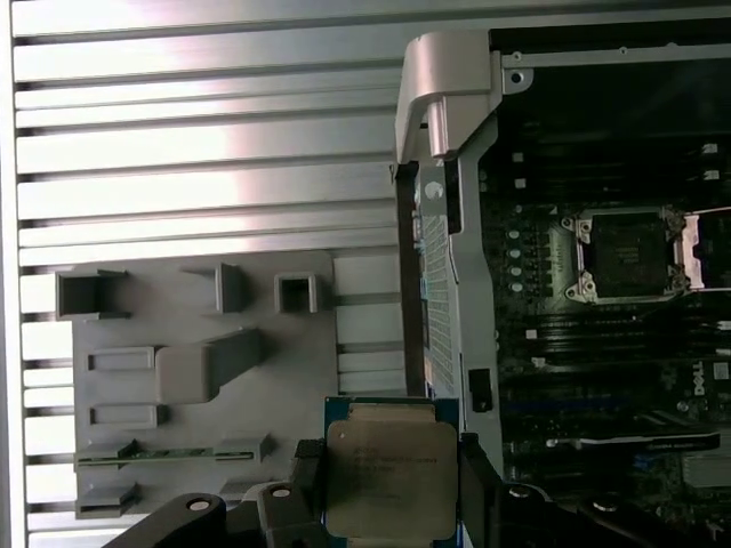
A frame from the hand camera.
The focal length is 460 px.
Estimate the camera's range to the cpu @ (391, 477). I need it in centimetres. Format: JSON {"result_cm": 14.7}
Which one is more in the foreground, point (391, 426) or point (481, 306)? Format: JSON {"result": "point (391, 426)"}
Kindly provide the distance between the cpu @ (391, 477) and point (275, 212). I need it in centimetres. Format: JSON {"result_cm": 27.7}
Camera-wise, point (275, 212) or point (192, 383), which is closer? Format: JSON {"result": "point (192, 383)"}
